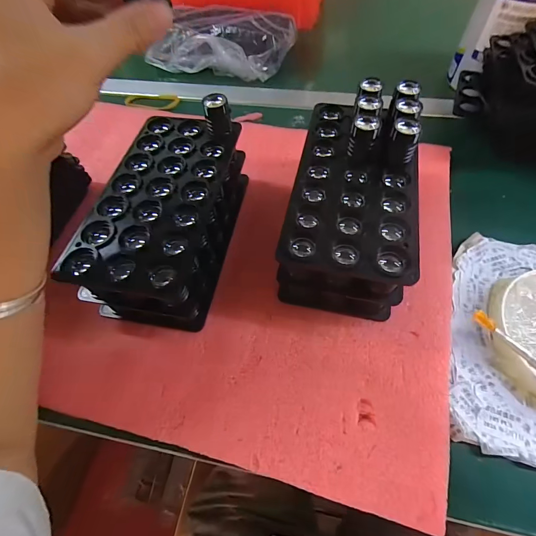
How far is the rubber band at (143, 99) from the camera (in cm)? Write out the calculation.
Edges: (124, 102), (180, 102)
Actual size ≈ 8.5 cm
Size in the image = 180 - 124 = 56 px
Focal length ≈ 310 px
Distance = focal length · actual size / size in the image = 310 · 8.5 / 56 = 47.1 cm
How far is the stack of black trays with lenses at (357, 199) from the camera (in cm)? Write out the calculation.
Edges: (367, 78), (366, 319)
Actual size ≈ 21.5 cm
Size in the image = √((367 - 366)² + (319 - 78)²) = 241 px
Distance = focal length · actual size / size in the image = 310 · 21.5 / 241 = 27.7 cm
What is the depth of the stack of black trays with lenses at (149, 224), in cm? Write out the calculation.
Edges: (183, 118), (122, 319)
Actual size ≈ 19.7 cm
Size in the image = √((183 - 122)² + (319 - 118)²) = 210 px
Distance = focal length · actual size / size in the image = 310 · 19.7 / 210 = 29.1 cm
